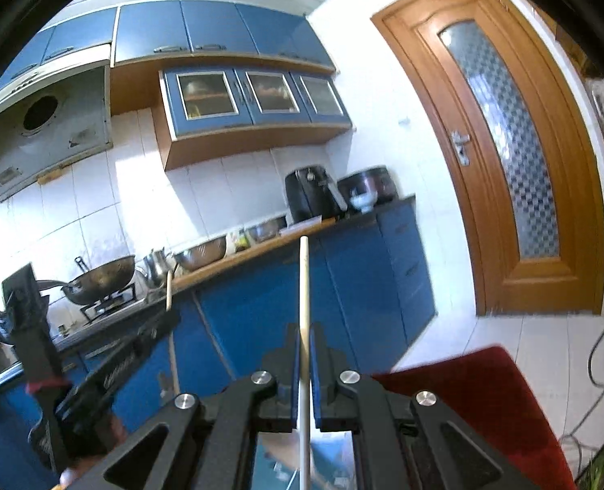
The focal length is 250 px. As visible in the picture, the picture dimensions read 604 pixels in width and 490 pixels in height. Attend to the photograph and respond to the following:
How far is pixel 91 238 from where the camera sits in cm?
81.8

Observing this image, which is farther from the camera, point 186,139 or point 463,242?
point 463,242

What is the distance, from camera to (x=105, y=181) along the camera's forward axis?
34.57 inches

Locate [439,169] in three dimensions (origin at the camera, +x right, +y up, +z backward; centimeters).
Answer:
(75.0, 43.2, -117.5)

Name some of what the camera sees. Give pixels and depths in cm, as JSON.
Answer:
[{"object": "paler chopstick", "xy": [304, 285], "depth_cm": 14.2}, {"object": "dark red cloth", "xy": [488, 394], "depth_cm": 21.5}]

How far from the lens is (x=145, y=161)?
3.305 ft

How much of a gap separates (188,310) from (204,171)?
83.9 centimetres

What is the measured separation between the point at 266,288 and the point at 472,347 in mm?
1087

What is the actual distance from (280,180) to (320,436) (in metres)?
1.429

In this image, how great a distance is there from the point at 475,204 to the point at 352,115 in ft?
3.094

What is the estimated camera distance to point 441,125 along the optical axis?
106.1 centimetres

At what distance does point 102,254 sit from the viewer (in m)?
0.843

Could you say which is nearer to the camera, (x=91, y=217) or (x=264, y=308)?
(x=264, y=308)

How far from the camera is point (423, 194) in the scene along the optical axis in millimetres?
1301

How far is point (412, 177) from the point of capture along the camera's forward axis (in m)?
1.316

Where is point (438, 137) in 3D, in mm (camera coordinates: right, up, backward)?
(726, 593, -1101)

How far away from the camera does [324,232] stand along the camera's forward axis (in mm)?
900

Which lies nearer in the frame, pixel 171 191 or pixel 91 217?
pixel 91 217
